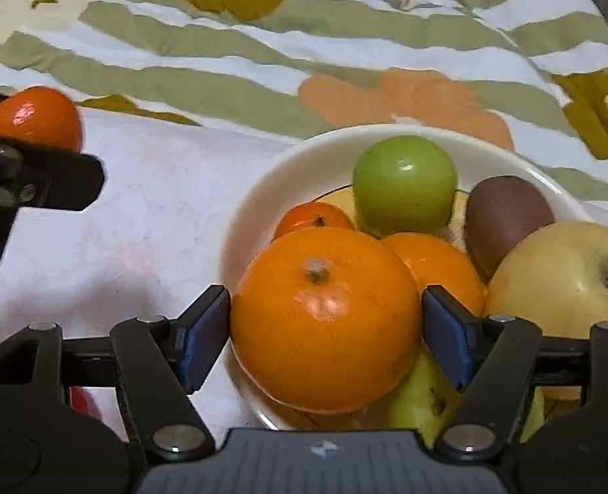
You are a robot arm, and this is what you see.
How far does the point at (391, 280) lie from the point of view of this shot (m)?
approximately 0.130m
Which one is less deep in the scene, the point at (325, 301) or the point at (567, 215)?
the point at (325, 301)
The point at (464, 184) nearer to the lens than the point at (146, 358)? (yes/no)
no
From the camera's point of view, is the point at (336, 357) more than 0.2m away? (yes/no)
no
